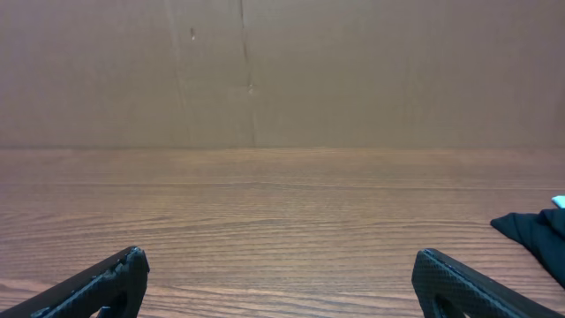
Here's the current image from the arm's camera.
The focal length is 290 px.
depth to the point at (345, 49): 54cm
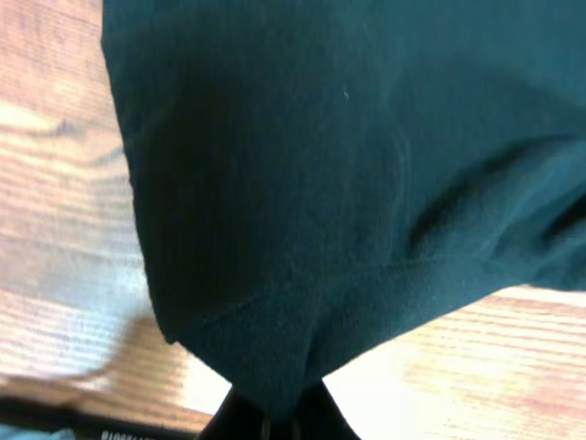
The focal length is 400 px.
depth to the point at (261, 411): 6cm
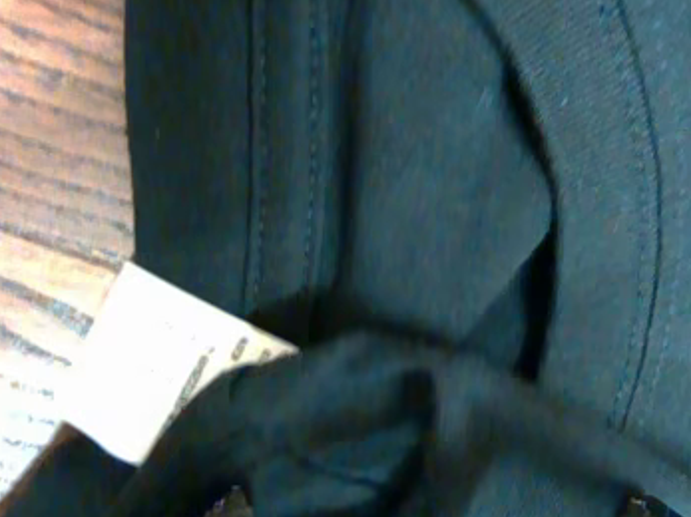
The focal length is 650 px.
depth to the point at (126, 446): 11cm
